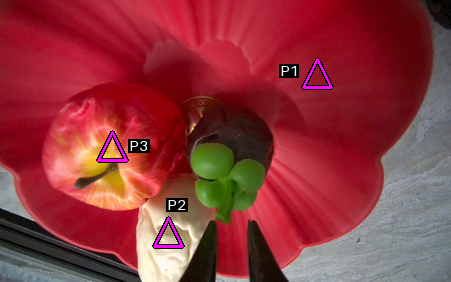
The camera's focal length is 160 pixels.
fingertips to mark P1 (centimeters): 11
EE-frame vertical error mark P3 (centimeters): up: 5
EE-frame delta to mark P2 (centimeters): left: 4 / down: 1 / forward: 1
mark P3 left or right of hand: left
